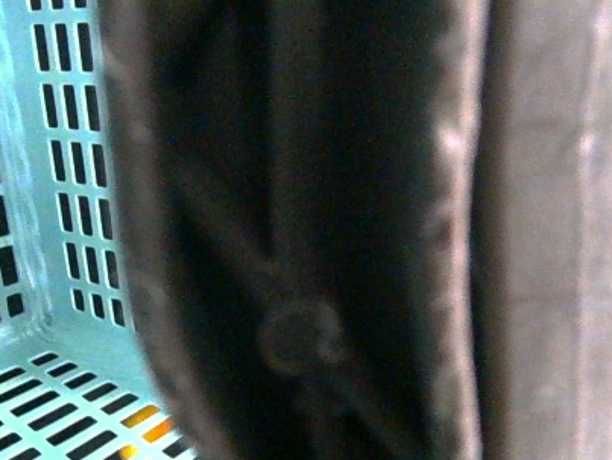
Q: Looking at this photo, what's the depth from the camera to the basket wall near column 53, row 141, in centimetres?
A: 31
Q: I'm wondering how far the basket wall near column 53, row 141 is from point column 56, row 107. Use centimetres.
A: 2
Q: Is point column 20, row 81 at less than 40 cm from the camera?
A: yes
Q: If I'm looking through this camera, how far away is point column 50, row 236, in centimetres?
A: 32
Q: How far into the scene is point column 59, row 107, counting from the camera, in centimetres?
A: 30
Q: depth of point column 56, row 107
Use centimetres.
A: 30
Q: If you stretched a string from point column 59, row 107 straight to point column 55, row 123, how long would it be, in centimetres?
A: 1
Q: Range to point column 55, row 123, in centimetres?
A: 30
